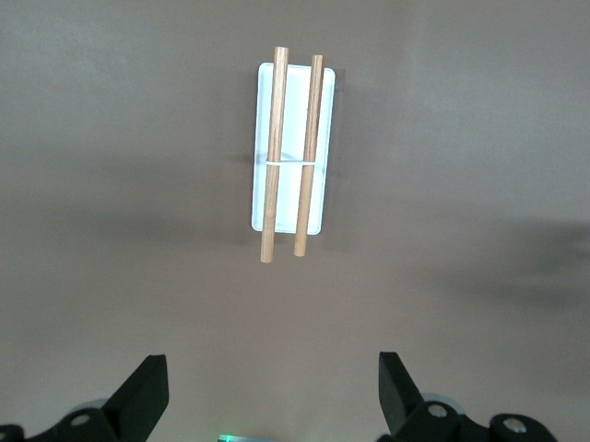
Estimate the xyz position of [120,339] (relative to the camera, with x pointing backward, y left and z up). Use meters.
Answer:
(-0.598, 0.299, -0.193)

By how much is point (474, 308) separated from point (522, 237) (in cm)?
13.8

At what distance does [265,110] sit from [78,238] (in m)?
0.350

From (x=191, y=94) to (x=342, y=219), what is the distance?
0.284 metres

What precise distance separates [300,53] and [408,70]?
153 mm

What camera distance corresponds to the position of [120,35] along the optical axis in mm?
478

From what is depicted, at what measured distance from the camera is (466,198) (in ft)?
1.783

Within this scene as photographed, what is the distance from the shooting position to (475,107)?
50.9cm

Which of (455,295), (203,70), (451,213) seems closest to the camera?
(203,70)

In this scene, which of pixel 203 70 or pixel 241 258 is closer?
pixel 203 70

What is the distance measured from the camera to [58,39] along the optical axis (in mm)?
477

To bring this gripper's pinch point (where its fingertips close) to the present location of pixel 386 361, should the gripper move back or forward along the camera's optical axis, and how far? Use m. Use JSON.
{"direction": "back", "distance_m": 0.024}

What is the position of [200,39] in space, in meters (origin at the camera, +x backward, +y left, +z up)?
(-0.480, 0.132, 0.252)

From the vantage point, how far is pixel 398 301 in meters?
0.587

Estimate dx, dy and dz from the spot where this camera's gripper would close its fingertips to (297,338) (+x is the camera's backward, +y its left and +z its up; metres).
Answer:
(-0.438, -0.009, -0.129)

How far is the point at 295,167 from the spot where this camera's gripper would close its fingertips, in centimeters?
34.2

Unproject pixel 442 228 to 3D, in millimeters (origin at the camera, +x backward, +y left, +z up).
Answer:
(-555, -225, -6)

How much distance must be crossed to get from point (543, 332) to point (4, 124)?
35.65 inches

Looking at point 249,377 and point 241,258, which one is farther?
point 249,377

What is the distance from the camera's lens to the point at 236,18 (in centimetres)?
47.4

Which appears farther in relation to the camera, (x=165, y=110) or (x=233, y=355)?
(x=233, y=355)

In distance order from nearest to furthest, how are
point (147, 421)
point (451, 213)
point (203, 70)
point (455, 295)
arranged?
point (147, 421) < point (203, 70) < point (451, 213) < point (455, 295)

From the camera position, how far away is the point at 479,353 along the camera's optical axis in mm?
614

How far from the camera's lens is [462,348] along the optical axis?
61.2cm

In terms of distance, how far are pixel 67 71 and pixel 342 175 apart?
0.410m

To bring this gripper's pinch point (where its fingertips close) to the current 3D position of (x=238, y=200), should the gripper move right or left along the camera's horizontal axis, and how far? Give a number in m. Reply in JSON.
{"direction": "left", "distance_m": 0.079}

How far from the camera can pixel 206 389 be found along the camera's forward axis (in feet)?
2.057
